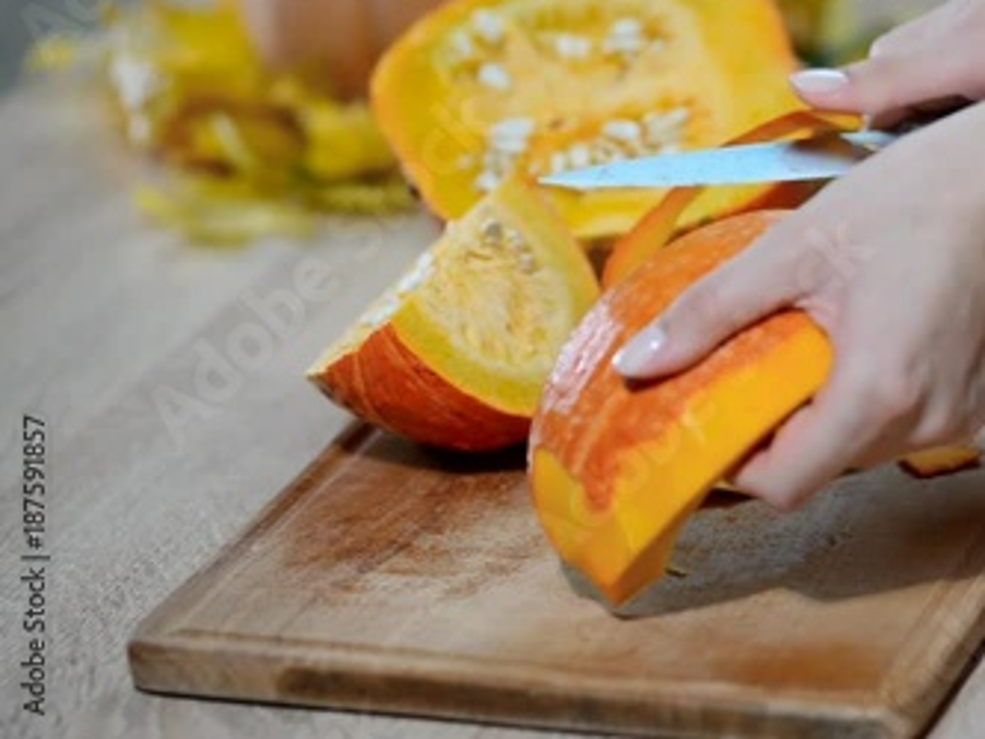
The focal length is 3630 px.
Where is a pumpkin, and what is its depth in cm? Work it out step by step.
Location: (672, 418)
Edge pixels: (566, 560), (820, 122)
Size in the image = sqrt((820 - 566)^2 + (560 - 122)^2) = 506 px
Real size: about 15.1 cm
Depth = focal length * real size / size in the image = 3630 * 15.1 / 506 = 108.3 cm
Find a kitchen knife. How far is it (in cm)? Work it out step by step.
Location: (732, 164)
Edge pixels: (545, 184), (897, 137)
Size in the image = sqrt((897 - 545)^2 + (184 - 137)^2) = 355 px
Real size: about 11.9 cm
Depth = focal length * real size / size in the image = 3630 * 11.9 / 355 = 121.7 cm
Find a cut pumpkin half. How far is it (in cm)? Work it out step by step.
Location: (584, 81)
Edge pixels: (377, 119), (788, 42)
Size in the image = sqrt((788 - 377)^2 + (119 - 42)^2) = 418 px
Real size: about 16.2 cm
Depth = focal length * real size / size in the image = 3630 * 16.2 / 418 = 140.7 cm
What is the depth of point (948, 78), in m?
1.238
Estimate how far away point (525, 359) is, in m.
1.230
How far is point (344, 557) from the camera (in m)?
1.176
